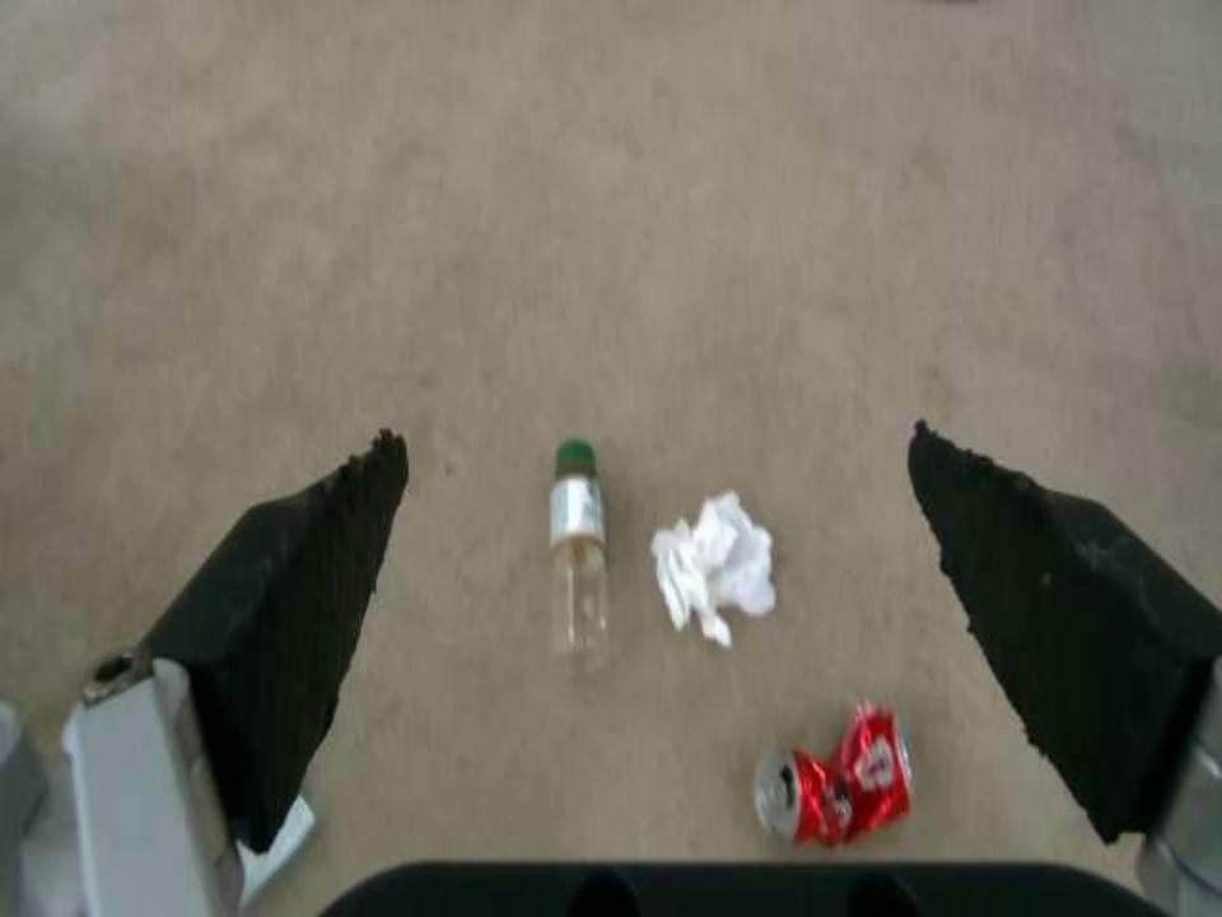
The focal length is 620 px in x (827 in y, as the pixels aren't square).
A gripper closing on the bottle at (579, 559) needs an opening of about 5.0cm.
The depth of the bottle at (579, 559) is 56.2cm.
